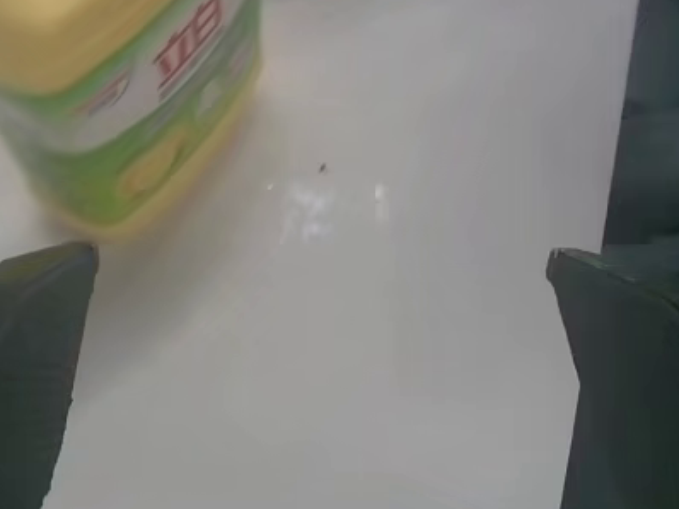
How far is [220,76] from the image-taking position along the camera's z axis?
11.01 inches

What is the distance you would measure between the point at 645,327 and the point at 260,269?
0.875 feet

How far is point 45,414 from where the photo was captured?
77 mm

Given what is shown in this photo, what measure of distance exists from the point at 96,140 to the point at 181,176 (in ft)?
0.249

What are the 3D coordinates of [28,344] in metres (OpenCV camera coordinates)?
(-0.034, 0.010, 0.072)

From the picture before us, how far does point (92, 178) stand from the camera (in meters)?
0.255

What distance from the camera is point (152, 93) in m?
0.242

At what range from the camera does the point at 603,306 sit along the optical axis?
0.298ft

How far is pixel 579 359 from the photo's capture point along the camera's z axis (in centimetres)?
9.7

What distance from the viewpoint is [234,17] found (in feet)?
0.863

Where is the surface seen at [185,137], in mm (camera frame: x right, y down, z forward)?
(-67, -51, 284)

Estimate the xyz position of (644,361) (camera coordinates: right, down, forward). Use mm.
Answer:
(35, 12, 81)

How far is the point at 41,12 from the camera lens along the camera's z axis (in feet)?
0.624

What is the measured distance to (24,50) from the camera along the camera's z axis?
0.625 ft
